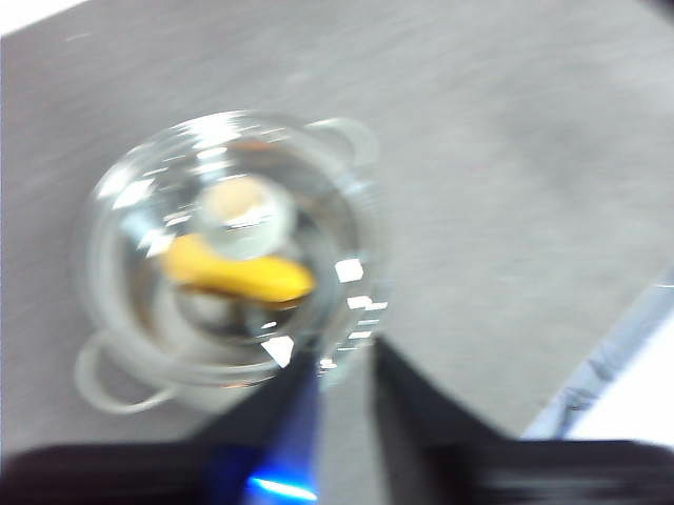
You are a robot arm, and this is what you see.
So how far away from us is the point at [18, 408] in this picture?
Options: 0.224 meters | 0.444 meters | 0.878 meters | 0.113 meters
0.444 meters
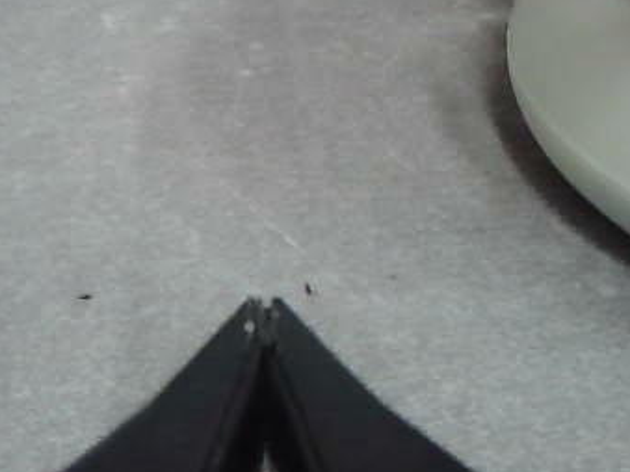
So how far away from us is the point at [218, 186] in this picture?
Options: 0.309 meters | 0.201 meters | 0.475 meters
0.309 meters
